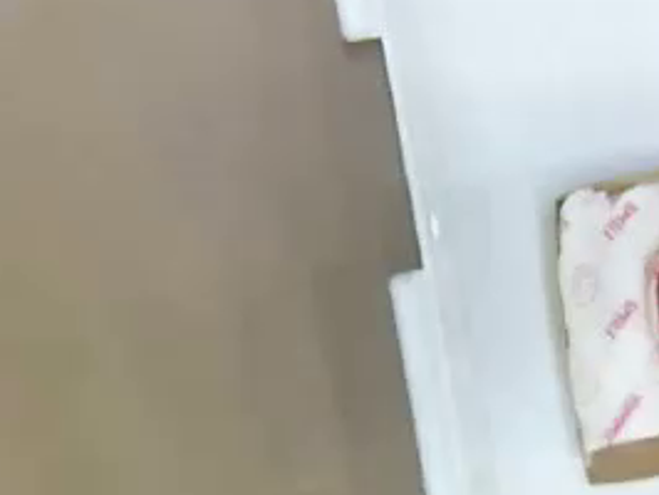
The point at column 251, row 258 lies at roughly 39.4 cm from the camera.
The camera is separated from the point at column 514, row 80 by 37.6 cm.
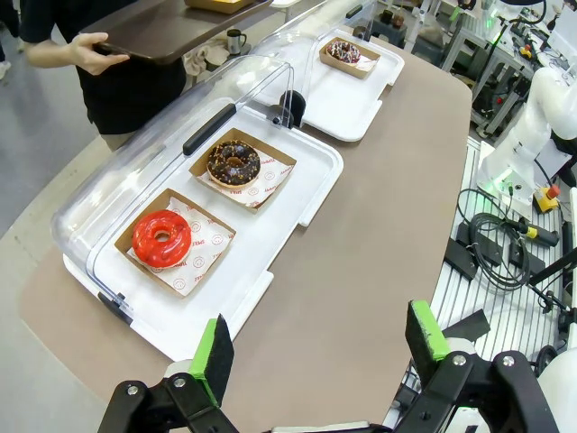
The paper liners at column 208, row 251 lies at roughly 49.0 cm from the camera.
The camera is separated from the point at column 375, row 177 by 62.2 cm.
